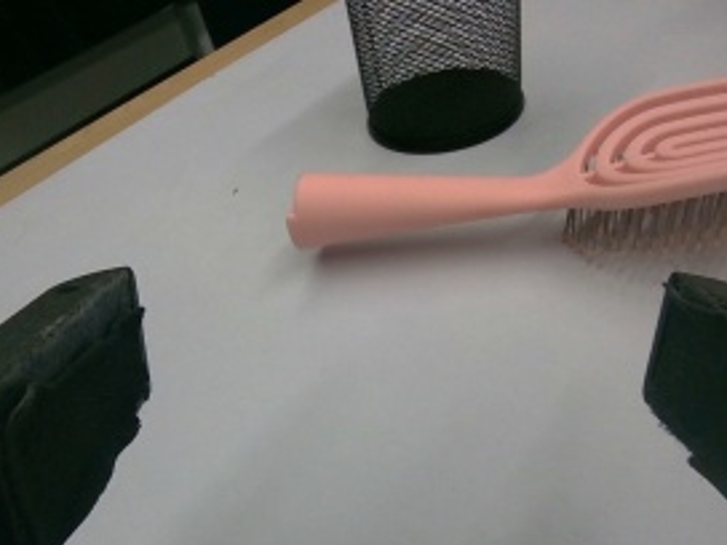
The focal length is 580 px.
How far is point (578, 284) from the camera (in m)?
0.21
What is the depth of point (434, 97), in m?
0.28
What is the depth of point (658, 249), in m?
0.21
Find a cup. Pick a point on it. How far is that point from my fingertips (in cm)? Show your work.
Where the fingertips would meet: pixel (409, 331), depth ≈ 11.2 cm
Cup: pixel (434, 46), depth ≈ 25.8 cm
Ahead = object depth - fingertip depth = 25.8 - 11.2 = 14.6 cm
Right of the fingertips ≈ 2.4 cm
Down from the fingertips ≈ -12.5 cm
Straight-line distance = √(ahead² + right² + down²) = √(14.6² + 2.4² + (-12.5)²) = 19.4 cm
